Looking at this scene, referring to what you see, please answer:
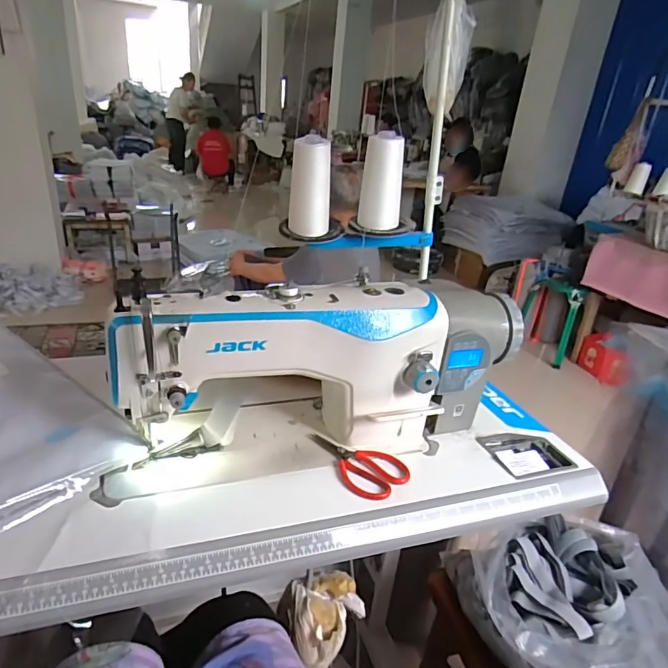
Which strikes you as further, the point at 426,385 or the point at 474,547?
the point at 474,547

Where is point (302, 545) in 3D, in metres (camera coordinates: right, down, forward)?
(-0.038, 0.254, 0.571)

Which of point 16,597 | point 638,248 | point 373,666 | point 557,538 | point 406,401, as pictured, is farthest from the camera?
point 638,248

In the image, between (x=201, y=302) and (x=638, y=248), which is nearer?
(x=201, y=302)

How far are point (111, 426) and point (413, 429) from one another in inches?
17.90

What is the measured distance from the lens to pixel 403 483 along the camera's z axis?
66.9cm

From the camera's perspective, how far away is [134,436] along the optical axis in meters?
0.680

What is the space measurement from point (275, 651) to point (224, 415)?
0.333 m

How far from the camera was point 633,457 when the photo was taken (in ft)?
3.045

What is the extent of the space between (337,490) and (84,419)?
0.387 m

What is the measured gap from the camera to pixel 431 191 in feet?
3.132

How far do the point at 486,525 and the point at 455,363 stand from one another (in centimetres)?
33.4

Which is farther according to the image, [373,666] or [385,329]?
[373,666]

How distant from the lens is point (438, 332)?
68.7cm

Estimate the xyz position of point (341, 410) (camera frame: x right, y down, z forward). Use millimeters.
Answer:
(10, 114, 717)

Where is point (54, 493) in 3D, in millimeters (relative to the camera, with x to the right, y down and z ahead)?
(-333, 190, 553)

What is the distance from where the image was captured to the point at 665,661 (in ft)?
2.213

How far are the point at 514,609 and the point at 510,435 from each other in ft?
0.843

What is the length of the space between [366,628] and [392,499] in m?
0.729

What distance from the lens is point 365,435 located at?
0.716 meters

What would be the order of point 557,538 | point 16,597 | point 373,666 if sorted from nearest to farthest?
1. point 16,597
2. point 557,538
3. point 373,666

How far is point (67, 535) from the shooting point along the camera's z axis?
20.70 inches

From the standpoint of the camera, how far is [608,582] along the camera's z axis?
29.56 inches
